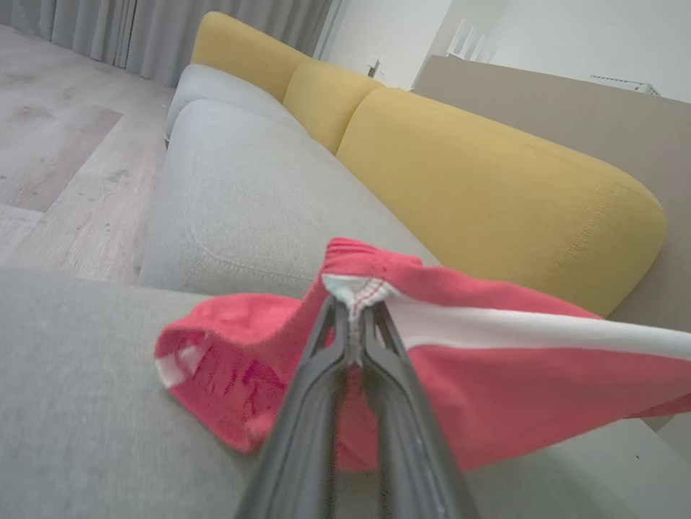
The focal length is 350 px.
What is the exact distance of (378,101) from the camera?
134.8 cm

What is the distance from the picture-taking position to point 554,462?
28.5cm

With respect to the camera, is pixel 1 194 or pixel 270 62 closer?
pixel 1 194

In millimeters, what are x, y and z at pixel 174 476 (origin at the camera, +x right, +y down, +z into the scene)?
(-81, 103, 162)

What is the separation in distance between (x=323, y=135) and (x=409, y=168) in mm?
757

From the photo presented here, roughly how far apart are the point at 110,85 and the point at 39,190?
5.578ft

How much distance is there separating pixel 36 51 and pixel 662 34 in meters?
3.24

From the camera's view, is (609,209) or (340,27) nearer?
(609,209)

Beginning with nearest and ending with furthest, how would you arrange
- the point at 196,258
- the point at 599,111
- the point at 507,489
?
1. the point at 507,489
2. the point at 196,258
3. the point at 599,111

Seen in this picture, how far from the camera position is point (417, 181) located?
1020mm

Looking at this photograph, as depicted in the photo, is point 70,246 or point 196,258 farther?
point 70,246

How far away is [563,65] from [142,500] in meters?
1.75

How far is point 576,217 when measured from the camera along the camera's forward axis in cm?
62.8

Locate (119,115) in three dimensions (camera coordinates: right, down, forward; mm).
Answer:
(-1157, -736, 1821)

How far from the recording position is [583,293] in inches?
26.32

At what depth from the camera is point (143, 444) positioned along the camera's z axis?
0.17 meters

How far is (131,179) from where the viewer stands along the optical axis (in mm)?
1265

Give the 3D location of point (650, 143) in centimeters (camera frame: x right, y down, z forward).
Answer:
(72.0, -27.4, 80.1)

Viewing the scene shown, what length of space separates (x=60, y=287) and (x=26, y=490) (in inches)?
6.18

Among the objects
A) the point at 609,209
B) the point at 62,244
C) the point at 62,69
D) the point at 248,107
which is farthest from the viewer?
the point at 62,69

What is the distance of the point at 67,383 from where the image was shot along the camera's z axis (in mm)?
182

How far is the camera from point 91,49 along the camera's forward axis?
8.913 feet

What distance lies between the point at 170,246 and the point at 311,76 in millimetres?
1933
